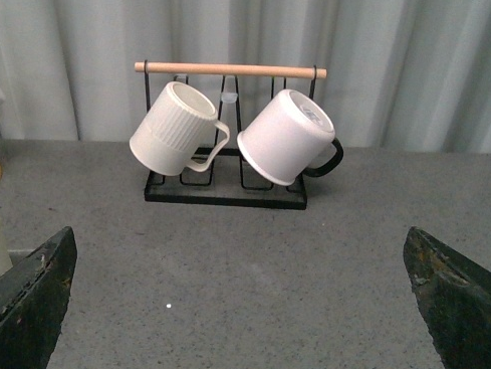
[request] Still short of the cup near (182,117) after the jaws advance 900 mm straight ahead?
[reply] no
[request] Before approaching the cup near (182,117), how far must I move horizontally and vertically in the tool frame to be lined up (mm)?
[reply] left 30 mm; down 142 mm
